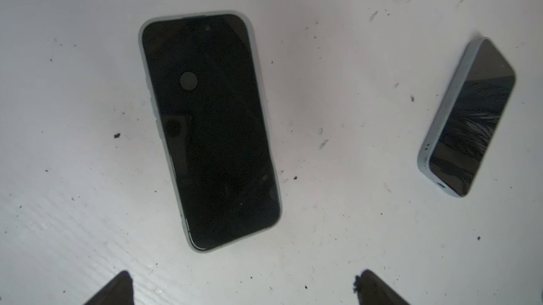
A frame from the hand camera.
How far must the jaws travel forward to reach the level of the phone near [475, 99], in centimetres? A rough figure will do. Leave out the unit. 17
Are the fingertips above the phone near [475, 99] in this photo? no
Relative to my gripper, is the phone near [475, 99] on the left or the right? right
